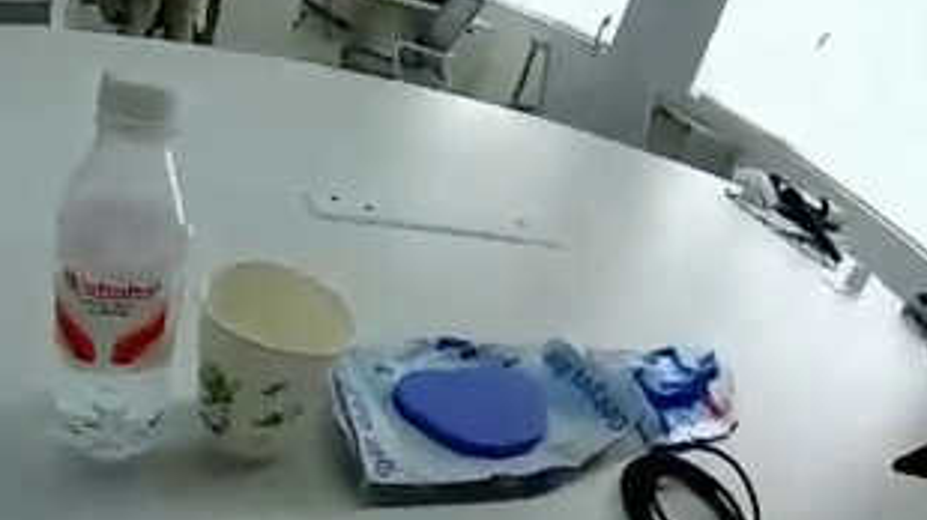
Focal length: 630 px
<question>How much does the paper cup near (240, 395) measure along its longest side?</question>
<answer>My estimate is 0.093 m.</answer>
<question>open gripper how much for the paper cup near (240, 395)?</question>
<answer>Roughly 0.061 m.</answer>
<question>how far away is the paper cup near (240, 395) from the camera in this shot</question>
<answer>That's 0.274 m.</answer>
